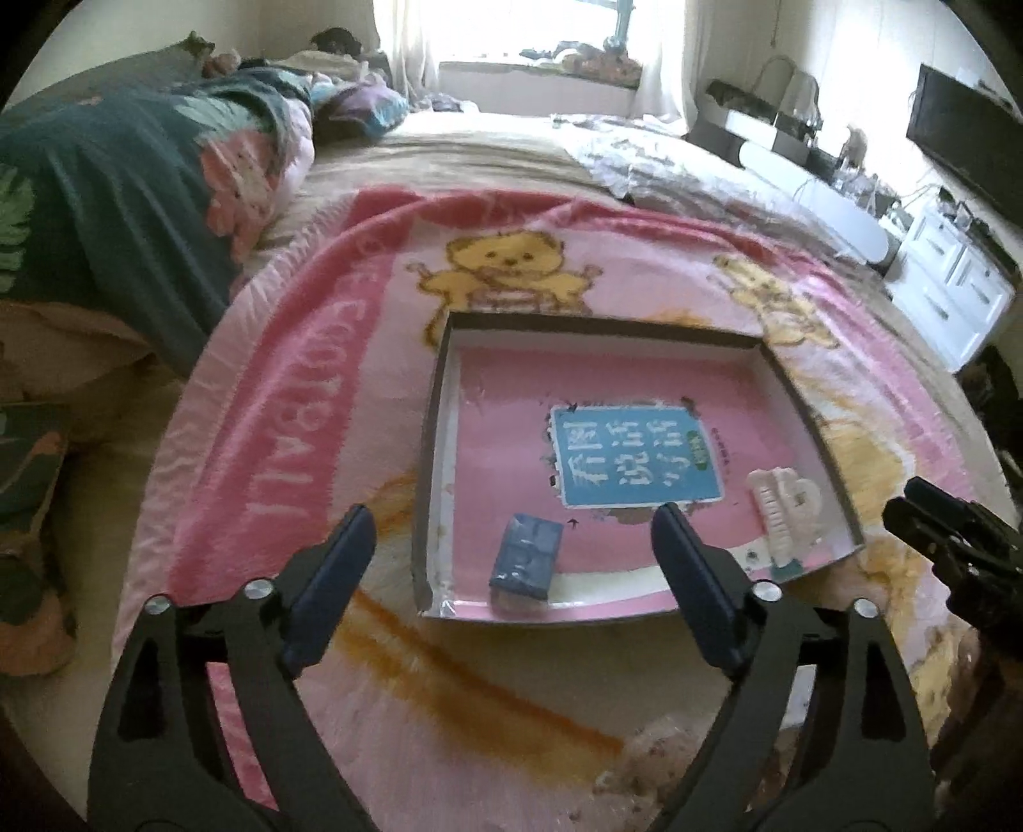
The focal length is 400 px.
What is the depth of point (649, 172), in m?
0.730
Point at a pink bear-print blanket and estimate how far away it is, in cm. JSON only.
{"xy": [307, 359], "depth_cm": 30.1}
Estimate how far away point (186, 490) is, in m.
0.212
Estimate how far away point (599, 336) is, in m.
0.322
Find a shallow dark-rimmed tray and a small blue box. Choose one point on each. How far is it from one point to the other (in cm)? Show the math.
Shallow dark-rimmed tray: at (442, 384), depth ≈ 26.9 cm
Small blue box: at (526, 555), depth ≈ 19.1 cm
Gap in the image plane ≈ 10.7 cm
Depth gap = 26.9 − 19.1 = 7.8 cm
Total distance = √(gap in the image plane² + depth gap²) = √(10.7² + 7.8²) = 13.2 cm
